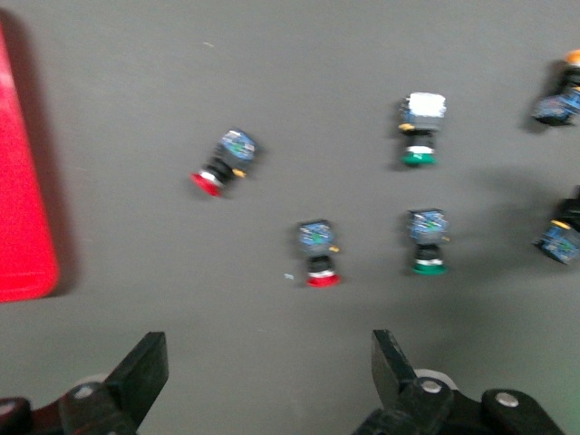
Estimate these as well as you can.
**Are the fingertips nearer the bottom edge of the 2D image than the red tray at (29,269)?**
yes

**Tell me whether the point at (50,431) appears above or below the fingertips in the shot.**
below

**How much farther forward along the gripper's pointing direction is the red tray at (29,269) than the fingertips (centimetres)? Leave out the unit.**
26.8

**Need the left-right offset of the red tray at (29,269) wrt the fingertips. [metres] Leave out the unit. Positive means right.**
-0.318

